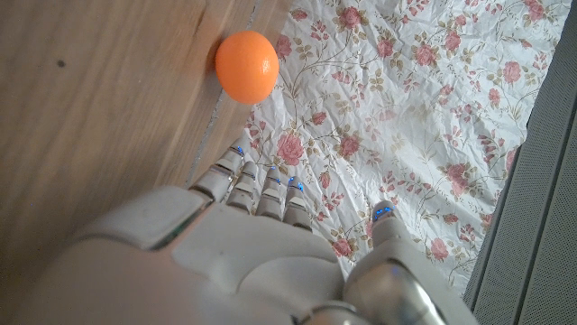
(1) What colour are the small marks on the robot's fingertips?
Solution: Blue
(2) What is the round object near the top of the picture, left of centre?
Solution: It is an orange, or something that looks like one.
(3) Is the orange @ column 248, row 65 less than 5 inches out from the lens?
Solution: no
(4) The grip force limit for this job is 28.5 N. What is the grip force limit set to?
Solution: 28.5 N
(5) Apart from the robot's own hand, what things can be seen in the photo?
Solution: There is an orange, a crumpled cloth with a floral print, a wooden surface and a grey textured surface.
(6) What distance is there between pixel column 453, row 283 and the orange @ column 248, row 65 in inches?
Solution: 32.1 inches
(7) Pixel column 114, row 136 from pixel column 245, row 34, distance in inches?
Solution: 6.3 inches
